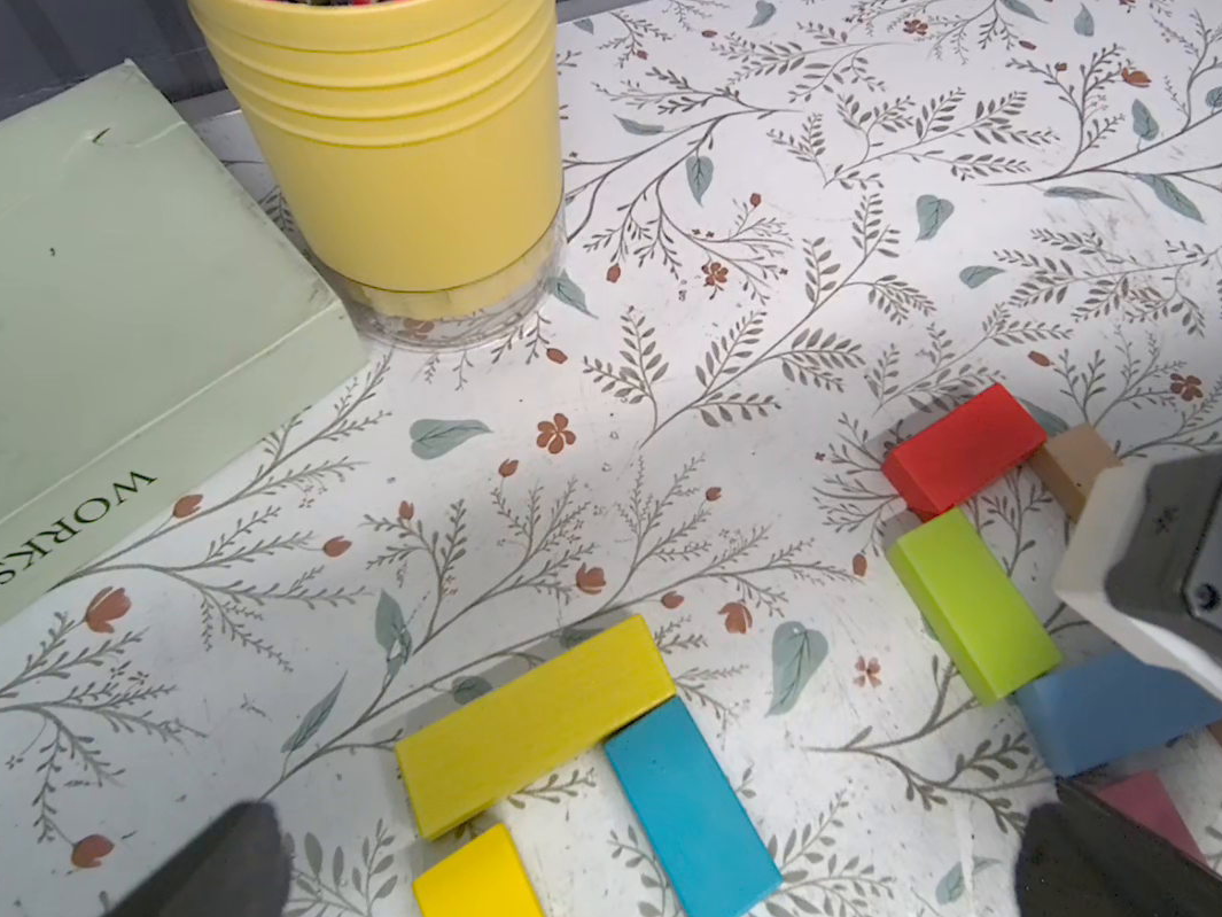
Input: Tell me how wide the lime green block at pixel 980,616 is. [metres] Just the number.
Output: 0.033
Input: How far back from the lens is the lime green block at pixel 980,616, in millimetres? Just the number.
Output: 275
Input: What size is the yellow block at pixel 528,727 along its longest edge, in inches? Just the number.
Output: 3.5
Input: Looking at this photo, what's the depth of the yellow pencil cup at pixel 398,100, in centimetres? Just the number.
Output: 22.6
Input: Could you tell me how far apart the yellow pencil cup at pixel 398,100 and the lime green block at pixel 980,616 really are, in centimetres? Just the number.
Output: 25.1
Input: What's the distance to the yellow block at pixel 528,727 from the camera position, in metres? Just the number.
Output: 0.252
